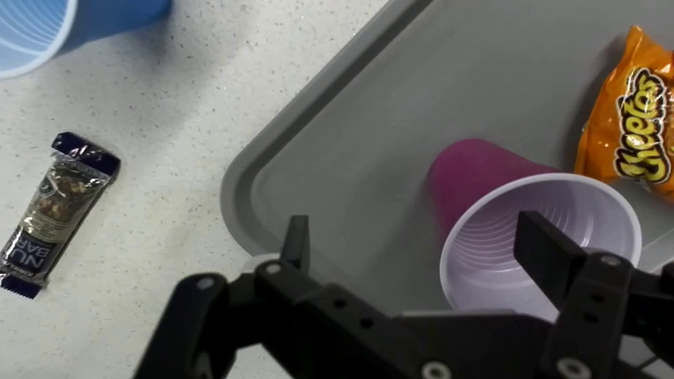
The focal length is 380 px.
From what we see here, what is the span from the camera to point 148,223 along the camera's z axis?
0.320 meters

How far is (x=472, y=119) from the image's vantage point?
0.911 ft

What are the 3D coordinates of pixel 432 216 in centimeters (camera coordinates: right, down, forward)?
(7.4, 2.5, 30.9)

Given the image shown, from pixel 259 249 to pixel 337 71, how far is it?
151mm

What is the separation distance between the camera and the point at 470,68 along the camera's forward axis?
0.264m

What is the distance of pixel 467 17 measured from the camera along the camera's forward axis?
0.823 feet

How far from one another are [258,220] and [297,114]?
9.9 cm

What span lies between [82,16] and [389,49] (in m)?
0.175

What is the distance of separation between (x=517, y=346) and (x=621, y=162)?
21.9 cm

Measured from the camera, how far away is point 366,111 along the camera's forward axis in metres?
0.277

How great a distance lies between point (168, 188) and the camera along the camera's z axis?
307 millimetres

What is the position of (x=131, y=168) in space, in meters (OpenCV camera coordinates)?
(-0.164, -0.013, 0.301)

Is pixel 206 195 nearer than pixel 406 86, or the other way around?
pixel 406 86

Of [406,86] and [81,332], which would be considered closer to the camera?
[406,86]

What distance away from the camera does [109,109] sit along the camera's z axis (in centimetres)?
28.2

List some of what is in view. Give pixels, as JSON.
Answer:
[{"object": "purple cup", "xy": [495, 221]}]

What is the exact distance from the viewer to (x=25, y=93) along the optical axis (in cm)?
27.9

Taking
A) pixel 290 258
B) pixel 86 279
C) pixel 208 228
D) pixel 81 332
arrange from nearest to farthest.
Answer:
pixel 290 258 < pixel 208 228 < pixel 86 279 < pixel 81 332
